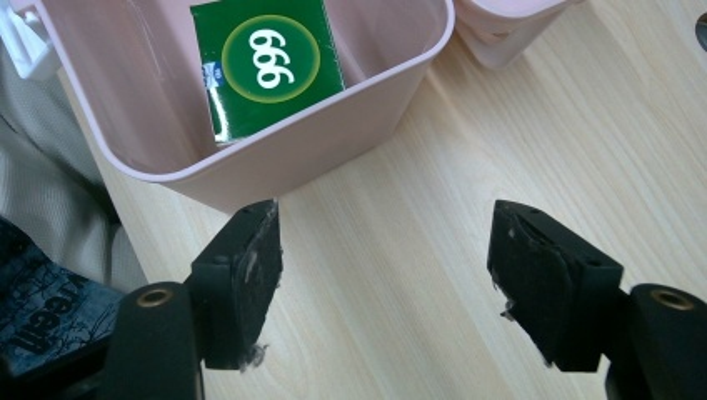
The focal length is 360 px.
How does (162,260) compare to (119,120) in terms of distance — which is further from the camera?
(162,260)

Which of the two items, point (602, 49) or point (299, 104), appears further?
point (602, 49)

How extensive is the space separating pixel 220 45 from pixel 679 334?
21.9 cm

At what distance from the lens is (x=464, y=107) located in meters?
0.287

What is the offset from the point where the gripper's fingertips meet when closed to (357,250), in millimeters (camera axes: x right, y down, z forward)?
(-5, 28, 149)

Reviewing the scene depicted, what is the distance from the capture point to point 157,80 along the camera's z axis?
262 millimetres

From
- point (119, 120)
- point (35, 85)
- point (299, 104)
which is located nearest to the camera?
point (119, 120)

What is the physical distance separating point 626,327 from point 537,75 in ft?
0.933

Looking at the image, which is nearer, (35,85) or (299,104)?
(299,104)

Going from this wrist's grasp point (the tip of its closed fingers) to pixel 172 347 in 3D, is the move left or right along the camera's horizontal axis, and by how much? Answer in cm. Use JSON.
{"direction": "left", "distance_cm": 3.7}

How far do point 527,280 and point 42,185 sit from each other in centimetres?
41.0

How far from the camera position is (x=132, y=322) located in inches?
2.38

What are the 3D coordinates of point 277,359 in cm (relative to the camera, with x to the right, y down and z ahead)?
(-5.1, 10.8, 24.5)

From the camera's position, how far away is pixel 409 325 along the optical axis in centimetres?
25.6

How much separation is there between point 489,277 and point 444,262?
1.40 inches

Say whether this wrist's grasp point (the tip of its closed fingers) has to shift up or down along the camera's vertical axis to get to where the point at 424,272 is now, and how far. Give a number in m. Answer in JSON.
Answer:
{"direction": "down", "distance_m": 0.044}

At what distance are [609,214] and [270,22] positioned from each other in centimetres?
28.4

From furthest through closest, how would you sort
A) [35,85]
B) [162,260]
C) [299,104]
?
[35,85] → [162,260] → [299,104]

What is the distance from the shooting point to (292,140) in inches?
6.36

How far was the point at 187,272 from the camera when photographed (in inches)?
9.84

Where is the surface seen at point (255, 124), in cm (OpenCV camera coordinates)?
(-5.1, -4.1, 19.2)

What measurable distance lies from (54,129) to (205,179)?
12.39 inches

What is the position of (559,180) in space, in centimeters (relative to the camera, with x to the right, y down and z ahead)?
(16.3, -1.6, 28.4)

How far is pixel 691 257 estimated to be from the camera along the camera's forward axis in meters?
0.283

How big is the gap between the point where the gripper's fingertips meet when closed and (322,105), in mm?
59

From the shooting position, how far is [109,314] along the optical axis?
30.1 centimetres

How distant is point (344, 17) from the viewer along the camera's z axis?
11.29 inches
